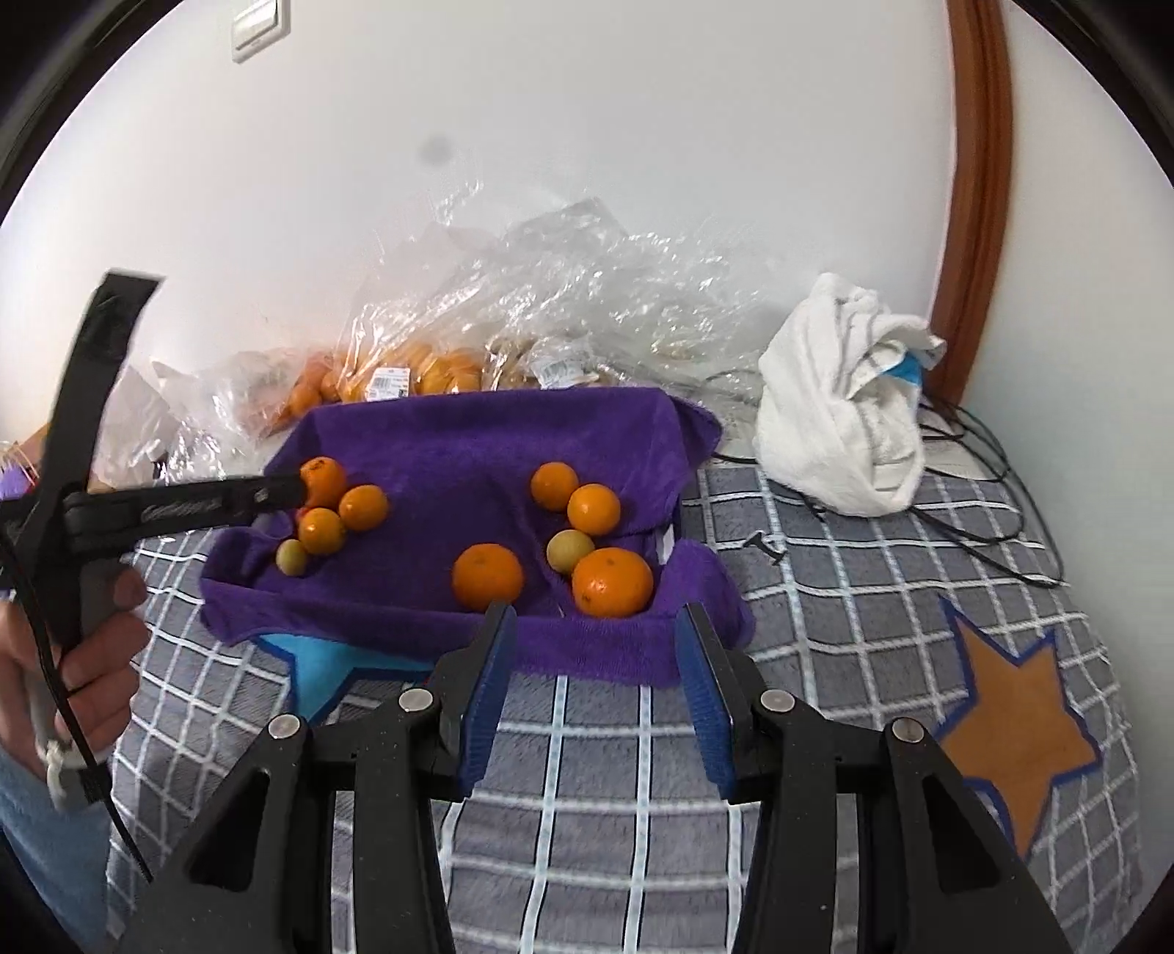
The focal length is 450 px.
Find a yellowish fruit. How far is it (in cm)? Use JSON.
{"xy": [571, 549], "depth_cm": 25.3}
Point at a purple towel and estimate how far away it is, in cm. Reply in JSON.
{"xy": [478, 441], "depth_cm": 36.2}
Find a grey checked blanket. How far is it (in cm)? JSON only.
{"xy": [844, 588], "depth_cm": 24.4}
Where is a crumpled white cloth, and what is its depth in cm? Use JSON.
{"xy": [844, 419], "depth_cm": 25.6}
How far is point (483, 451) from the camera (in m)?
0.35
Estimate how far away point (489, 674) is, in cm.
8.7
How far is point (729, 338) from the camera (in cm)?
39.9
